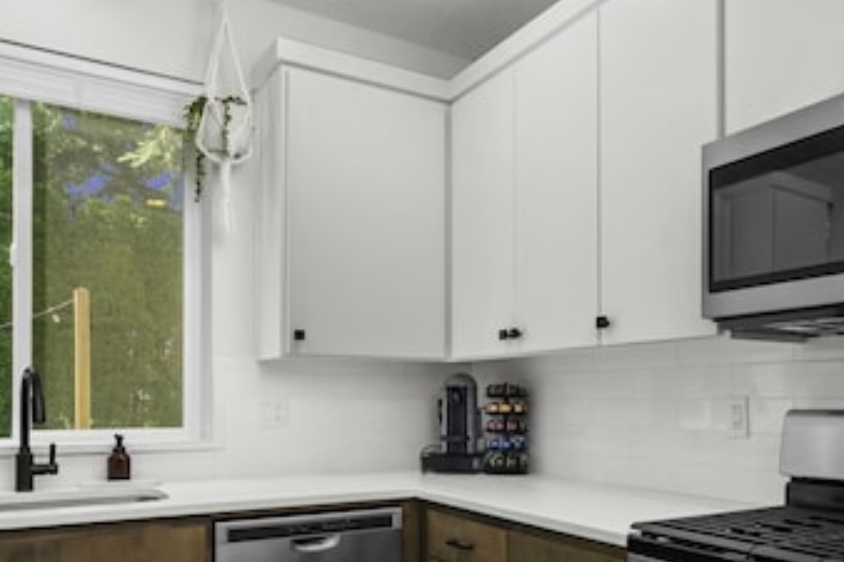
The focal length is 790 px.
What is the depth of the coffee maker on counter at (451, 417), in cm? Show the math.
Opposite edges: (454, 373), (453, 473)
Actual size ≈ 39.4 cm
Apparent size = sqrt((454 - 453)^2 + (473 - 373)^2) = 100 px
Distance from the camera = focal length * actual size / apparent size = 790 * 39.4 / 100 = 311.3 cm
